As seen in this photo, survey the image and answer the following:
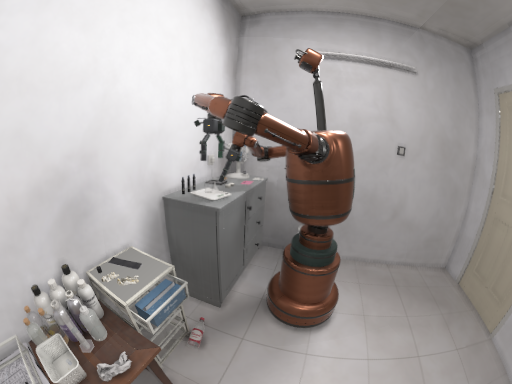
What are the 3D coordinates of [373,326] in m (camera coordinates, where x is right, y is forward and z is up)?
(0.835, 0.995, -0.955)

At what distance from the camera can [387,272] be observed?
1.588 m

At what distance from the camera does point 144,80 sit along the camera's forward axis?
815 mm

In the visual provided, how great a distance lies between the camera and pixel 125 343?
466mm

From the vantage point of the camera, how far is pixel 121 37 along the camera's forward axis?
0.578 metres

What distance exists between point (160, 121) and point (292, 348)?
1.565 m

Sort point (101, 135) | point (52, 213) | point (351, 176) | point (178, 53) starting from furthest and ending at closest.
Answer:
point (178, 53) > point (351, 176) > point (101, 135) > point (52, 213)

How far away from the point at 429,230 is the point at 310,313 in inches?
63.59

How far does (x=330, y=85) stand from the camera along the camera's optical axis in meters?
1.539

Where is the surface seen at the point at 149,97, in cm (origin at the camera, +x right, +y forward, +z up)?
(-58.2, 88.4, 51.7)

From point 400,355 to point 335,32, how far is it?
268.1cm

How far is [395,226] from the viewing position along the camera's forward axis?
63.96 inches

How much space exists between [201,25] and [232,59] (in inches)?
23.38

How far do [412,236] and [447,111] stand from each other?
135.0 centimetres

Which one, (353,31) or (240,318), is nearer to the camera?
(240,318)

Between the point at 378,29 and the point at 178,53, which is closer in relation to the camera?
the point at 178,53

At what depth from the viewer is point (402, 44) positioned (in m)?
1.160

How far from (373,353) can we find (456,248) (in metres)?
1.679

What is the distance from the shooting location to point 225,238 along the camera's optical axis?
116.2 cm

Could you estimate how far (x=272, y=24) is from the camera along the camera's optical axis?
1524 mm

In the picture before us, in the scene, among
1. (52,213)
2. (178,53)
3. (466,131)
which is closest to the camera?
(52,213)

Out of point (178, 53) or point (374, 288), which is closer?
point (178, 53)

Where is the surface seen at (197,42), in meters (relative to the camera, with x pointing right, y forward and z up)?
(-0.429, 1.112, 1.097)
